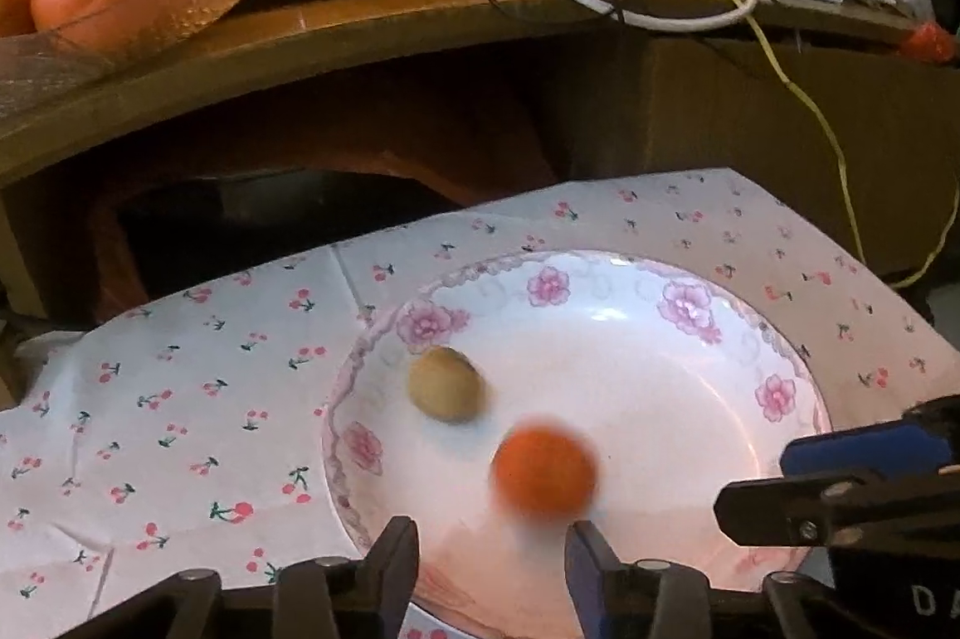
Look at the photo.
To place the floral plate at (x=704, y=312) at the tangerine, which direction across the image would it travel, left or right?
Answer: Left.
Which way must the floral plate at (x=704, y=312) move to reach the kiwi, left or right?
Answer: Left.
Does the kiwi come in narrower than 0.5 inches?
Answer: No.
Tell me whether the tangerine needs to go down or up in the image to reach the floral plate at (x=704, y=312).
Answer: Up.
